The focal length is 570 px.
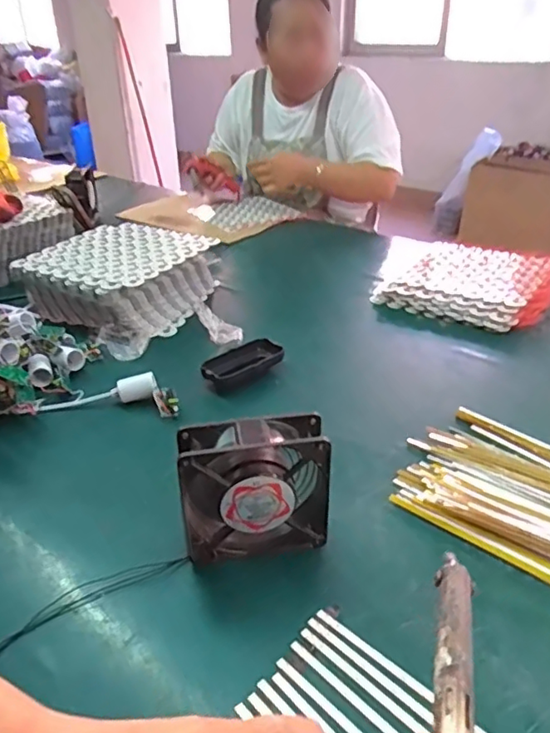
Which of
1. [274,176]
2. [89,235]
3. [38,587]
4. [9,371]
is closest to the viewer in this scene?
[38,587]

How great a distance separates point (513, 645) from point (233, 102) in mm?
1437

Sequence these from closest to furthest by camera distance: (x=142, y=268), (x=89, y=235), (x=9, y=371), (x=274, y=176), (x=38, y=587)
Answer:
(x=38, y=587)
(x=9, y=371)
(x=142, y=268)
(x=89, y=235)
(x=274, y=176)

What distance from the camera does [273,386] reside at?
0.721 m

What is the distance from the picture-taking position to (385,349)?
2.696 ft

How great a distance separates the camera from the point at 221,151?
1617 mm

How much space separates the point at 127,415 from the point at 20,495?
0.152 m

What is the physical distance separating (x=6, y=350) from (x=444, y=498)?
21.01 inches

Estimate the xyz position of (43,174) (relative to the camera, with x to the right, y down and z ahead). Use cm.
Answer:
(-78.4, -65.2, 194.7)

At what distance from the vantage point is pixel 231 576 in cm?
48.5

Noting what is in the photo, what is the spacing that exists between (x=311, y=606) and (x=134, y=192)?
1624 millimetres

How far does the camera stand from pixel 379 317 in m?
0.928

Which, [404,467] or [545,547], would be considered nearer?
[545,547]

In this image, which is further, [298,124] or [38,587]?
[298,124]

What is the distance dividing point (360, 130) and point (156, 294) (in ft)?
2.486

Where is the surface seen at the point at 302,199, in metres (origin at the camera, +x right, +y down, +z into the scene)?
(0.071, -0.425, 1.465)

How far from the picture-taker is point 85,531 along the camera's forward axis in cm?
56.7

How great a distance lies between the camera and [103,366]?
0.808 meters

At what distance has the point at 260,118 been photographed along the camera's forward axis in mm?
1495

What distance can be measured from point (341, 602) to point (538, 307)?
0.594 meters

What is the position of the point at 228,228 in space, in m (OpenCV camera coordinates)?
(-0.105, -0.314, 1.304)

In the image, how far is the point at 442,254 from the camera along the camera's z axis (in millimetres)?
1012

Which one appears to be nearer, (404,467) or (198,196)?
(404,467)
